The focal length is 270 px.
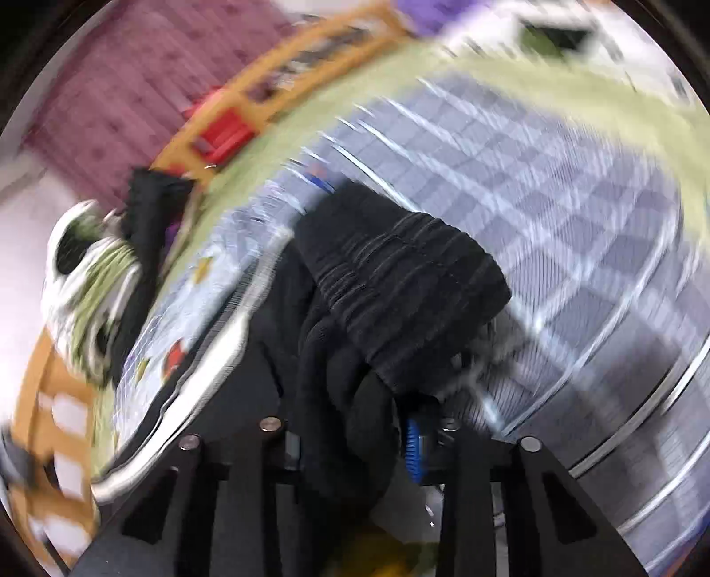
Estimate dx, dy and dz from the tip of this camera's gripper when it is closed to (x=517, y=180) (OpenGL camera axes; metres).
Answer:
(0.107, 0.120, -0.024)

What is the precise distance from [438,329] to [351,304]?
0.033m

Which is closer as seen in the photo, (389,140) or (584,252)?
(584,252)

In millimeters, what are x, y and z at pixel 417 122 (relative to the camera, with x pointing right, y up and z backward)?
(60, 189, -238)

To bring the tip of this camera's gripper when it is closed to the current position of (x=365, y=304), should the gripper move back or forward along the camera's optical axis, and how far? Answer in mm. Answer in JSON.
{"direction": "back", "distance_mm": 30}

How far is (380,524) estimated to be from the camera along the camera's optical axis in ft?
0.319

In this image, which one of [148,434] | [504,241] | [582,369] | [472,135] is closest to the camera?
[582,369]

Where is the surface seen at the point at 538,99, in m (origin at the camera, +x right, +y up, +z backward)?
(0.190, 0.216, -0.184)

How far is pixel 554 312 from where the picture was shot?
0.351 ft

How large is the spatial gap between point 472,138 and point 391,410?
8.93 inches

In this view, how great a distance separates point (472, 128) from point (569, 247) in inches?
6.02

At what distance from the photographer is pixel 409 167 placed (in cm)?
21.8

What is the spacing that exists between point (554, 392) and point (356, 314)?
9.1 cm

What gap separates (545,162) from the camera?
148 mm

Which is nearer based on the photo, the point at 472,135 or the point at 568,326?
the point at 568,326

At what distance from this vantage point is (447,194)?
18.4 centimetres

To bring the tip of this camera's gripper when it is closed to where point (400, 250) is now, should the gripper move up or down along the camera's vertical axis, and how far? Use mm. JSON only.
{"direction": "up", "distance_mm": 56}

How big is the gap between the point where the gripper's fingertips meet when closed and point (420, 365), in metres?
0.046

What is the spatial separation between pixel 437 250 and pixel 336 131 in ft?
1.397

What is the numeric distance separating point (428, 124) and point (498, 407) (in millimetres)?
260

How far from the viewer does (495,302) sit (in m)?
0.091

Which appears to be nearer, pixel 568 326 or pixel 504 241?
pixel 568 326

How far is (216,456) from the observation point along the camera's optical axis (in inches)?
2.43

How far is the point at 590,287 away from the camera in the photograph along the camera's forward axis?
10.1 centimetres

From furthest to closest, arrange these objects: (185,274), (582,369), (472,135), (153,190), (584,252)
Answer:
(153,190)
(185,274)
(472,135)
(584,252)
(582,369)

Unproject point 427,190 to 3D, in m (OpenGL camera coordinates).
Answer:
(0.052, 0.087, -0.197)

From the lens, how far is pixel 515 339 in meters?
0.114
